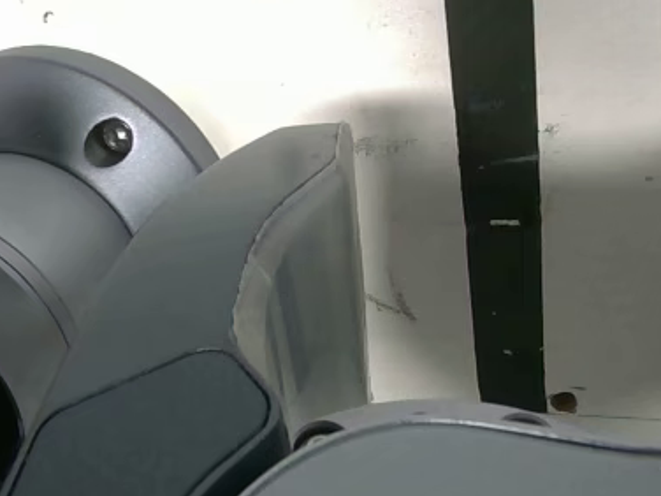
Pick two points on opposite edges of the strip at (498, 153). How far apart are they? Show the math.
Actual size ≈ 1.9 cm
Opposite edges: (459, 156), (536, 152)
Apparent size = √((536 − 459)² + (156 − 152)²) = 77 px
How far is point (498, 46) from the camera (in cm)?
16.2
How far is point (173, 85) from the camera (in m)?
0.185
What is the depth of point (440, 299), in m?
0.200
